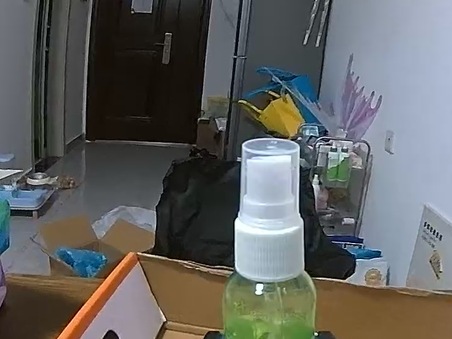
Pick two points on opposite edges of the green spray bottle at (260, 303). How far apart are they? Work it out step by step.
Physical size ~ 2.7 cm
Edges: (223, 303), (315, 305)
Size in pixels = sqrt((315 - 223)**2 + (305 - 303)**2) = 92 px
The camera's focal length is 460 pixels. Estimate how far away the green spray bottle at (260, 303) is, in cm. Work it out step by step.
Distance from the camera = focal length * physical size / size in pixels = 460 * 2.7 / 92 = 13.5 cm
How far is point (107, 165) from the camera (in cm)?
356.3
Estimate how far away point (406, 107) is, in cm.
162.3
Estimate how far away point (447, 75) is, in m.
1.326
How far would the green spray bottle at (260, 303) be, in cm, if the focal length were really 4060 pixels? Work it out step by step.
Distance from the camera = focal length * physical size / size in pixels = 4060 * 2.7 / 92 = 119.2 cm
